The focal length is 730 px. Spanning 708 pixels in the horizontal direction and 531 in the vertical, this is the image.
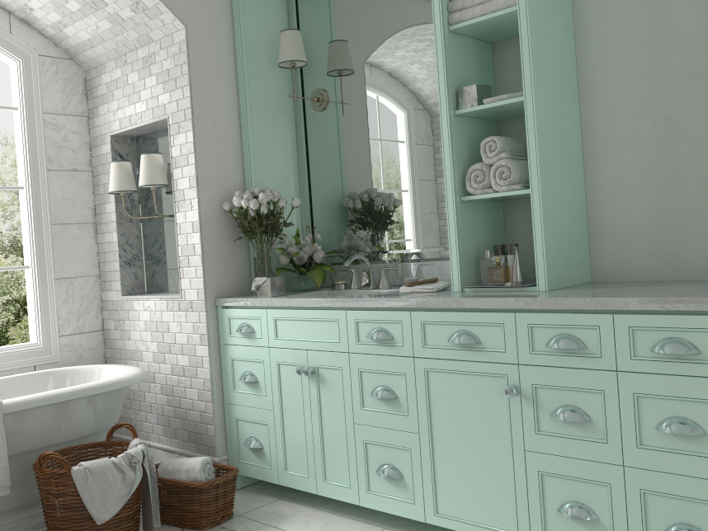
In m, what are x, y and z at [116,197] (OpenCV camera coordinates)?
(-1.60, -0.46, 4.89)

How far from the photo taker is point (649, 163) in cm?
330

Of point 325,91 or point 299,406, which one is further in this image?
point 325,91

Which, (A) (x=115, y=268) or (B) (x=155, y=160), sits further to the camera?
(A) (x=115, y=268)

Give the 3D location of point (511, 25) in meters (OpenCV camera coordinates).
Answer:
(0.75, -1.15, 3.49)

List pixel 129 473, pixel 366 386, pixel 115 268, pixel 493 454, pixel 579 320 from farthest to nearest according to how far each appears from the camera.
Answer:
pixel 115 268 > pixel 366 386 > pixel 129 473 > pixel 493 454 > pixel 579 320

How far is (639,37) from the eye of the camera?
329 centimetres

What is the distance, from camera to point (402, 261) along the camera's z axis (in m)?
4.26

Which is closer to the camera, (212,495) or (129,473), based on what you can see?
(129,473)

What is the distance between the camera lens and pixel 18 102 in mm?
4714

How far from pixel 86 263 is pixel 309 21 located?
223cm

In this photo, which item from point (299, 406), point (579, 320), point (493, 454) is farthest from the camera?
point (299, 406)

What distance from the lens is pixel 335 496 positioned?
3763mm

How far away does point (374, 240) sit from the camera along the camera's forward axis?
14.5 feet

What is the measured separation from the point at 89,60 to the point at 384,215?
2.34 m

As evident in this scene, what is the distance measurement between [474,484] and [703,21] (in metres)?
2.20

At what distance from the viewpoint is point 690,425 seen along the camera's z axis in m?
2.55

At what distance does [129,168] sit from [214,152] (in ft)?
2.35

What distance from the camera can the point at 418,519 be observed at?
11.2 feet

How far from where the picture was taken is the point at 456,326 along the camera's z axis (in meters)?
3.19

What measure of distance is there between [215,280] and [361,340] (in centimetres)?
118

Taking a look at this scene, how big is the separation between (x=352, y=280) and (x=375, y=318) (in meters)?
0.81

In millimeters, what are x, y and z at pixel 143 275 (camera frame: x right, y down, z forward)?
(-1457, 71, 5023)
